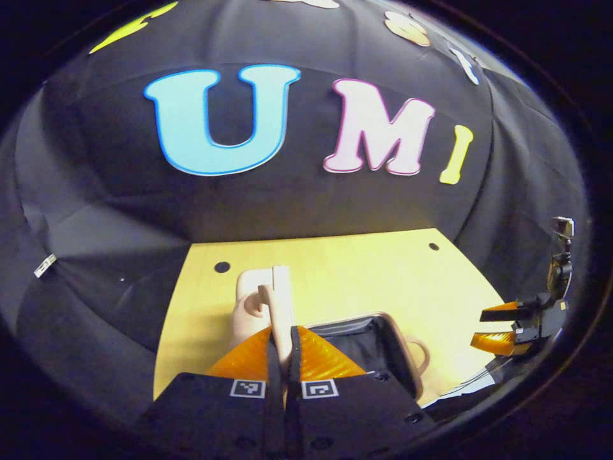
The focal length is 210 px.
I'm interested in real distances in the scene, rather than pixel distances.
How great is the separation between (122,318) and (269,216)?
68.8cm

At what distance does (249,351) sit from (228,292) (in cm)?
50.8

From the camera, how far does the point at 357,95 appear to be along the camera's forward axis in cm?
35.5

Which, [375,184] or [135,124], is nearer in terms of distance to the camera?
[135,124]

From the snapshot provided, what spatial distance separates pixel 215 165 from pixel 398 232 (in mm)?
745

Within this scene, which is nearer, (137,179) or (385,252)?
(137,179)

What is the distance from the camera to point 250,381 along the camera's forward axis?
0.201 ft

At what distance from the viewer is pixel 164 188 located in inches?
17.24

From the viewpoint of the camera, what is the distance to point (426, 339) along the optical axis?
1.324 ft

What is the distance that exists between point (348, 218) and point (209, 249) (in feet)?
1.70

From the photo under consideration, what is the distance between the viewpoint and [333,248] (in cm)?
73.0

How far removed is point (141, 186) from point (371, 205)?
2.267 ft

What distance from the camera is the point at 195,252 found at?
67.7 cm

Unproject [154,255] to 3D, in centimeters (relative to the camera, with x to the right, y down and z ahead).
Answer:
(-57.0, 11.0, 60.9)

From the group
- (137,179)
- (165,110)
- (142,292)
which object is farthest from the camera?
(142,292)

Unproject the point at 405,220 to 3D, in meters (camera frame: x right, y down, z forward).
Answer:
(0.376, -0.041, 0.712)

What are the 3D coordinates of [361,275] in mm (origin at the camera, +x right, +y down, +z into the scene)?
(180, 162, 627)

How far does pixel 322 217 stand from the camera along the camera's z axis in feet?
2.09

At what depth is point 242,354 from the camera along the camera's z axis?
0.294 ft

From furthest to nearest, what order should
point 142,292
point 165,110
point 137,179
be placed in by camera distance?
point 142,292
point 137,179
point 165,110

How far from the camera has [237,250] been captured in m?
0.70

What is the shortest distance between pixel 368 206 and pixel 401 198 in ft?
0.41
